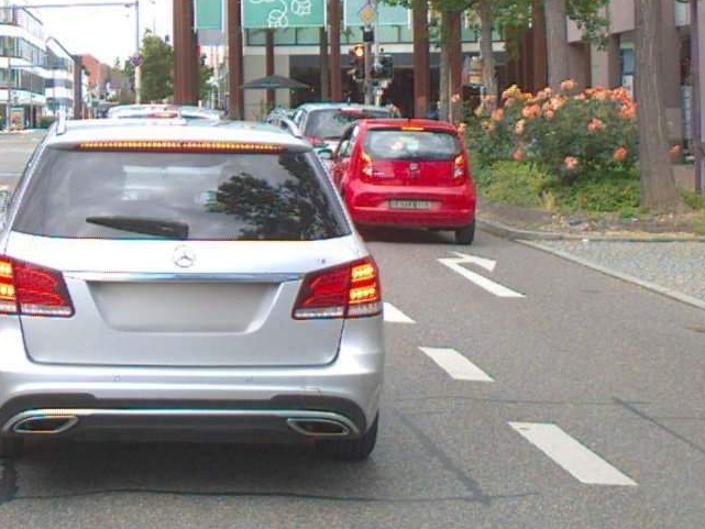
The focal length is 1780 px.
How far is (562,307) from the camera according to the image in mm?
14875

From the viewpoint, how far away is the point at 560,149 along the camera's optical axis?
26.0m

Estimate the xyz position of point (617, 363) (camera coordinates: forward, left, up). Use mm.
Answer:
(11476, -1655, -584)

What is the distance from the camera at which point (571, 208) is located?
24441mm

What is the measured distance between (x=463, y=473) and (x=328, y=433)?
0.93m

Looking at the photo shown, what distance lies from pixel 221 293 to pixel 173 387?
1.33 ft

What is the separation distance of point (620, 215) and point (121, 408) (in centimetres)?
1748

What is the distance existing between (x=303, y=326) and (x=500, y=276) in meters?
10.5

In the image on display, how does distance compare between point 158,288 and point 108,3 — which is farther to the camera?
point 108,3

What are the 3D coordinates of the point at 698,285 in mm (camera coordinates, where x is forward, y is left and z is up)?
(16708, -3146, -168)

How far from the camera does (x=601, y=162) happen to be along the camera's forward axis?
26.6m

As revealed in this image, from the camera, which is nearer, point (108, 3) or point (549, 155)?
point (549, 155)

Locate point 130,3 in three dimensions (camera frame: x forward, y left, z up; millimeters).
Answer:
(75142, 9487, 10613)

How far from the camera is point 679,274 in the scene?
17866 mm

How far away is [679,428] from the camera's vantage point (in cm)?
907

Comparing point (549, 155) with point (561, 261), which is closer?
point (561, 261)

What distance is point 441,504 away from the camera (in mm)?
7238

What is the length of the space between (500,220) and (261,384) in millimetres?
17702

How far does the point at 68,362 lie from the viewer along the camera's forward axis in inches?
274

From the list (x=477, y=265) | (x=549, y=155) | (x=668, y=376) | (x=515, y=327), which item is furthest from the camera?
(x=549, y=155)

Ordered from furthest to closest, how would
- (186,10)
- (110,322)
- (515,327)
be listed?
(186,10) → (515,327) → (110,322)

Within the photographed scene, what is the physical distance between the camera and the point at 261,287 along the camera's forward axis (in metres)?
7.07

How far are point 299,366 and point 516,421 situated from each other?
7.75 ft
